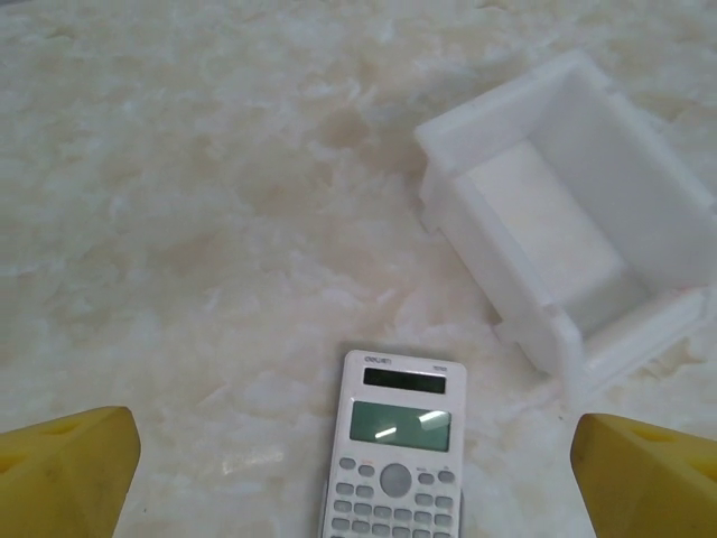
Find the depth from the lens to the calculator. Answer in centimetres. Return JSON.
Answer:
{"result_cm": 26.0}
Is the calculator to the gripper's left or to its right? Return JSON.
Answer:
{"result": "right"}
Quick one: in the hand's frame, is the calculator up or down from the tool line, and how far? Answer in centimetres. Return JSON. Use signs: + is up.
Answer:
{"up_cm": -14.2}
